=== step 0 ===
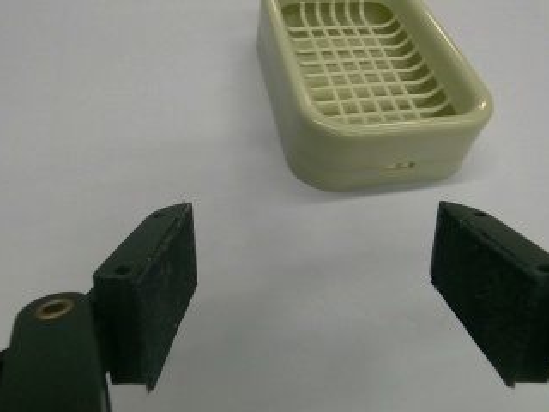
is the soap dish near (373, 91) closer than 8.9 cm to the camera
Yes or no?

No.

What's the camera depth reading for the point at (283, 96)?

16.4 cm.

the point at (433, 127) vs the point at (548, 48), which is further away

The point at (548, 48).

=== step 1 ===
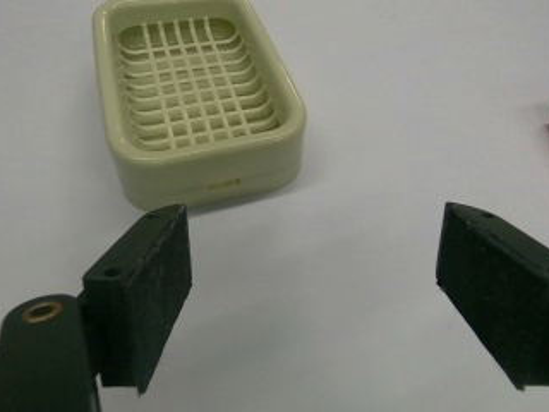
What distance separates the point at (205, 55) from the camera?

20.7 cm.

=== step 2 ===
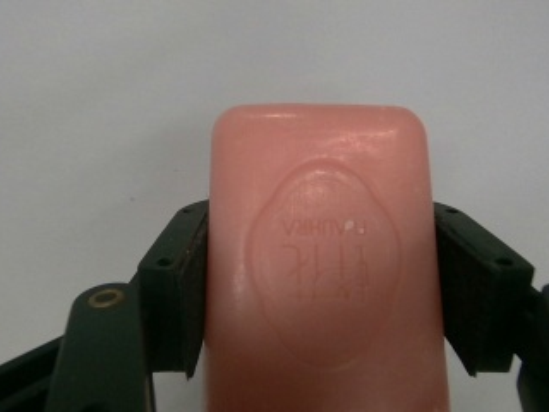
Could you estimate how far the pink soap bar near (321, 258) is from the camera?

7.9 cm.

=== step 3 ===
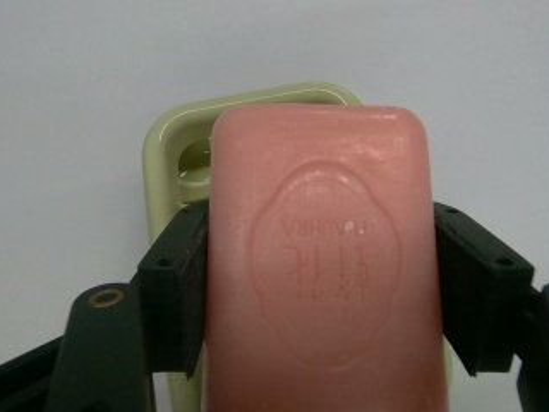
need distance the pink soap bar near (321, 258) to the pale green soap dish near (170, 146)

8.5 cm.

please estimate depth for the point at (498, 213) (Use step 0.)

16.3 cm.

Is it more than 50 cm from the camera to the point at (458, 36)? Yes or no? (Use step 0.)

No.

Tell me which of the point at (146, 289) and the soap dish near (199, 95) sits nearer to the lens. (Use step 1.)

The point at (146, 289).

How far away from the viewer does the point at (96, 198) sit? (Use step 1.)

17.0 cm.

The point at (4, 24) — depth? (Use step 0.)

21.4 cm.

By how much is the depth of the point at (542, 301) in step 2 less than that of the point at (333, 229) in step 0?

8.8 cm.

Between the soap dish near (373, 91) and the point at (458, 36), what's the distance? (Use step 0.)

10.3 cm.

